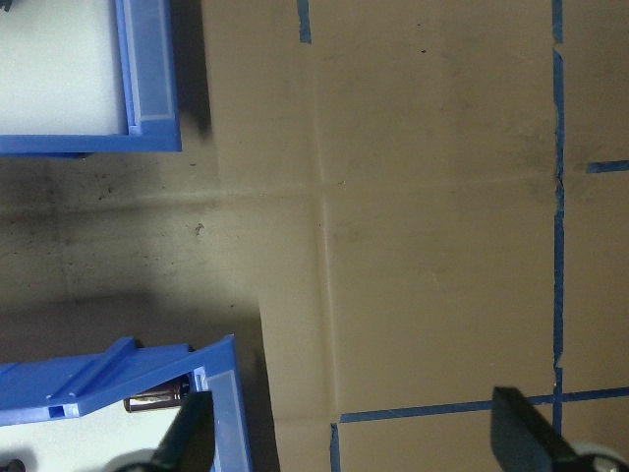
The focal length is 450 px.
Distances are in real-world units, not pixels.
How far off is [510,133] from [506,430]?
1.201 feet

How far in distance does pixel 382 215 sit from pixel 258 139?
0.459 feet

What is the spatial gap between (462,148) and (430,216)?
72mm

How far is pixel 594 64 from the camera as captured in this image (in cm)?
43.3

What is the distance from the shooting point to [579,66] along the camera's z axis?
43.2 centimetres

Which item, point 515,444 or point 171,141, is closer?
point 515,444

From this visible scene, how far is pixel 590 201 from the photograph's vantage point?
45.0cm

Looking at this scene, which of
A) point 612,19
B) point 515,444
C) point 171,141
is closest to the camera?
point 515,444

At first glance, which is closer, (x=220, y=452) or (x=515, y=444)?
(x=515, y=444)

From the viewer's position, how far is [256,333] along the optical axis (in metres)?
0.455

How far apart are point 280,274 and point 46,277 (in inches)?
8.89

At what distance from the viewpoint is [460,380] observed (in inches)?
18.49

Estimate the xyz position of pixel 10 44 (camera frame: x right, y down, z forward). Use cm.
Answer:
(-26.9, -16.6, 39.4)

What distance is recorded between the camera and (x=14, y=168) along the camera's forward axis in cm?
42.4

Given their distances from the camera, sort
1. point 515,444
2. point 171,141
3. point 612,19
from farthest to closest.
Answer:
point 612,19, point 171,141, point 515,444

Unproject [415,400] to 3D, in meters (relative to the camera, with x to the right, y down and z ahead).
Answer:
(0.100, 0.171, 0.471)

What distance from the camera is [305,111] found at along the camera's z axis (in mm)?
428

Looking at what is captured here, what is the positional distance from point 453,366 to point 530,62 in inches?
12.10

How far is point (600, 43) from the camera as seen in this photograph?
1.412 ft

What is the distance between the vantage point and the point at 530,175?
1.458 ft

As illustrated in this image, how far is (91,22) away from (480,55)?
35.2cm

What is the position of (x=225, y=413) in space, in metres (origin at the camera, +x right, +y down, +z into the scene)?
(-0.081, 0.155, 0.397)
